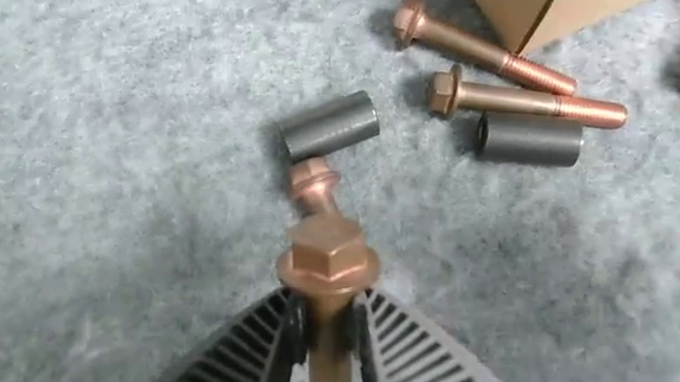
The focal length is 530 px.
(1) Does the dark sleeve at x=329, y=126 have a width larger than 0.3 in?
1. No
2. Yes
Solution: 2
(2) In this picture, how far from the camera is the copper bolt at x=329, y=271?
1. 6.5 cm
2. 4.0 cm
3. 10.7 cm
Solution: 3
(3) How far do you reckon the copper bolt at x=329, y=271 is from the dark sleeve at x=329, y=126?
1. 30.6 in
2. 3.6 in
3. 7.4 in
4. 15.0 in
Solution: 2
